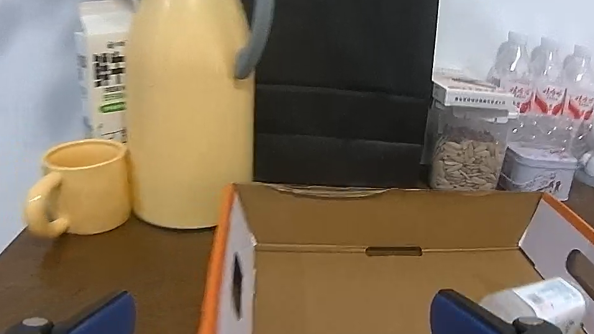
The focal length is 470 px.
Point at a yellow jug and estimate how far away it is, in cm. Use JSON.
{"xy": [191, 54], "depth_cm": 41.7}
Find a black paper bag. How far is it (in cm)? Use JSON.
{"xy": [343, 74], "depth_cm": 56.7}
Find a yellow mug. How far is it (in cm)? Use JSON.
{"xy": [84, 194], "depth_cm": 43.9}
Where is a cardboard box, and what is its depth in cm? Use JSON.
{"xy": [322, 281], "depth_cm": 40.4}
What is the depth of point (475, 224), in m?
0.45
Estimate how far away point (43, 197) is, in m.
0.40
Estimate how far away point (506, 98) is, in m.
0.53
